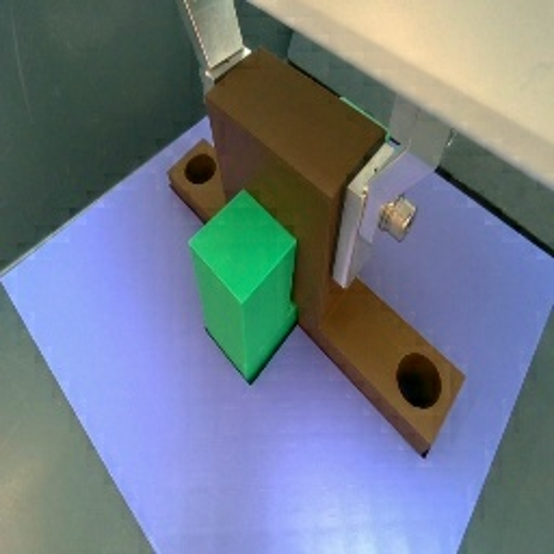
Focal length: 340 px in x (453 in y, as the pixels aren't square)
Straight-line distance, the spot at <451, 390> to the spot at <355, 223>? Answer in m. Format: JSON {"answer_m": 0.08}
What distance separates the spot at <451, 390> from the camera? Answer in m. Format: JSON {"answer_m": 0.15}
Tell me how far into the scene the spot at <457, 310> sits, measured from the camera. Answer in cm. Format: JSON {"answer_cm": 18}
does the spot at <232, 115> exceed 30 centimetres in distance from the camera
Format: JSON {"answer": false}
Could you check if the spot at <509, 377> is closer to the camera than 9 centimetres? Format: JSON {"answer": false}
